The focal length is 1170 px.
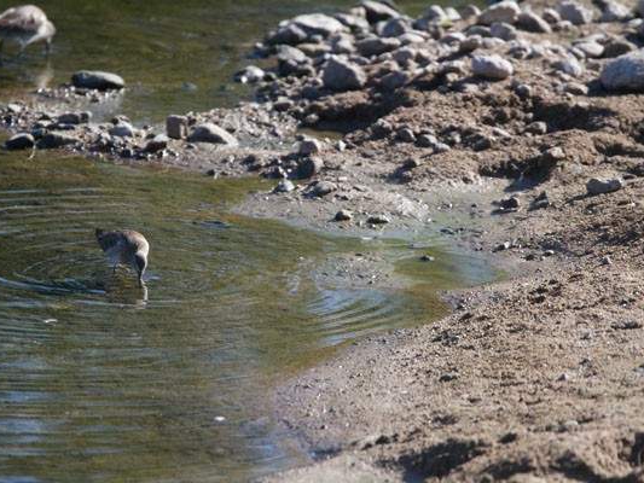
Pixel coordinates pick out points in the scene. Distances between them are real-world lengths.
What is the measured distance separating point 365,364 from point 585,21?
11841 mm

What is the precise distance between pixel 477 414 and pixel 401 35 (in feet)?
38.4

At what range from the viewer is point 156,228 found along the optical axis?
1112cm

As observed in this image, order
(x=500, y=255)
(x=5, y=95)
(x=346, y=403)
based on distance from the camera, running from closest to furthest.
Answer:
(x=346, y=403) → (x=500, y=255) → (x=5, y=95)

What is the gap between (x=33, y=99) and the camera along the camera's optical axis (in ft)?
52.3

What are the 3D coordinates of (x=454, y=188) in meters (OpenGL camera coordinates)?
(1.40, 0.55, -12.35)

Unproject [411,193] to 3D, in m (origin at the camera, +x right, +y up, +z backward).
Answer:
(0.93, 0.50, -12.23)

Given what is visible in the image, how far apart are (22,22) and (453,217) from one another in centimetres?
885

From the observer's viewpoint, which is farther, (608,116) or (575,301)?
(608,116)

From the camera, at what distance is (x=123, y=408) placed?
759cm

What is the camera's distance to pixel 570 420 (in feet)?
21.2

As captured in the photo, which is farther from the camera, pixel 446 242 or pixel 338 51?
pixel 338 51

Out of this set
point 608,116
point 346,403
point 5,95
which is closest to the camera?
point 346,403

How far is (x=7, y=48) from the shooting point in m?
19.0

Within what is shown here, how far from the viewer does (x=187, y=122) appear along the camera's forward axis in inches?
576

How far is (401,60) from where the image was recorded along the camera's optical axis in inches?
627

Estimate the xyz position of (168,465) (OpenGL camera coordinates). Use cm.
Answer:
(-90, -131, -688)

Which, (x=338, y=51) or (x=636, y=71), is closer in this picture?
(x=636, y=71)

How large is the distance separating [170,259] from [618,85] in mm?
6360

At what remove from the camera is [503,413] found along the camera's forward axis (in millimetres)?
6888

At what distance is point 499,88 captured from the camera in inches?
558

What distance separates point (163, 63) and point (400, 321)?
10.1m

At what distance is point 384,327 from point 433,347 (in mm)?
691
